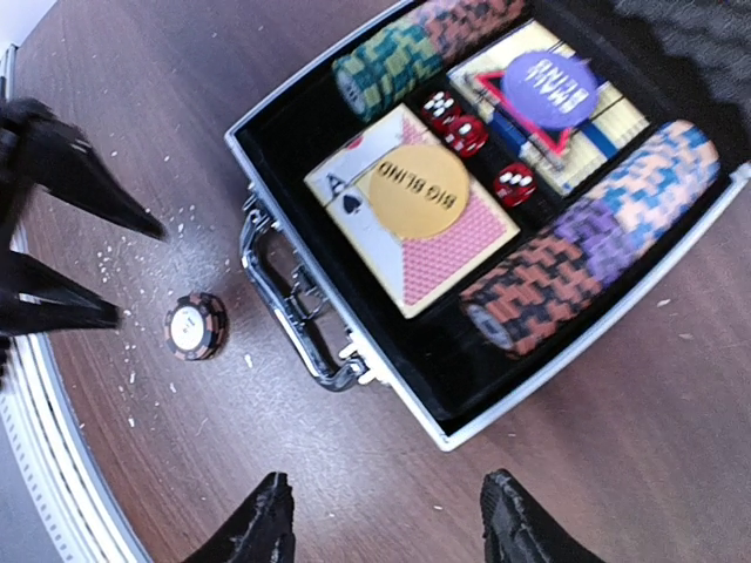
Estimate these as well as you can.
Robot, is the purple dealer button under 12cm from your finger tips? Write 1 for yes and 0 for no.
0
